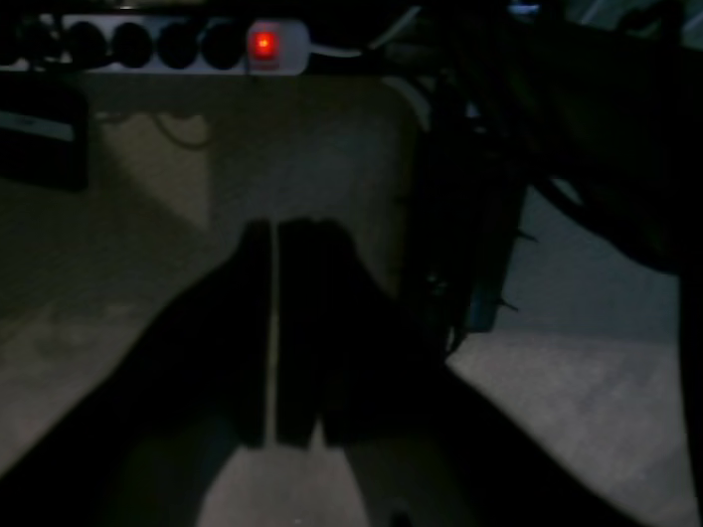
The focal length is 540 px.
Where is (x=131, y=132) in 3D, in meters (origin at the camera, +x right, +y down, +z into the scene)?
(-0.257, -0.152, 0.611)

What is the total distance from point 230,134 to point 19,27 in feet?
0.770

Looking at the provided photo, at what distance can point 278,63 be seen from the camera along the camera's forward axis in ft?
1.564

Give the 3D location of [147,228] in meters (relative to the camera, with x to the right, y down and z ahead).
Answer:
(-0.260, -0.045, 0.663)

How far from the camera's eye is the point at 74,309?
70.0cm

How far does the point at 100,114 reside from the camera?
59.8 cm

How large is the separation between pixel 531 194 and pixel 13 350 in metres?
0.724

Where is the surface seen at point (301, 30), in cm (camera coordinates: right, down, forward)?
(-4.4, -19.9, 46.9)

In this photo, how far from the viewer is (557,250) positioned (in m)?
0.706

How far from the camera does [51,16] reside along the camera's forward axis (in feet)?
1.484

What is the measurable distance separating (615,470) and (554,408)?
172 mm

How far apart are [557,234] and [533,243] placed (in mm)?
29

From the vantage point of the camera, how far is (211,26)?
0.469 metres

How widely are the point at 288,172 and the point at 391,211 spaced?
133 mm

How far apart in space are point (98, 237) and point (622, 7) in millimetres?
635

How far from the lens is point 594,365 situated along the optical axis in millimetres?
787

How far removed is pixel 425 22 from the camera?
481mm

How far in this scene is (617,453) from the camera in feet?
2.829
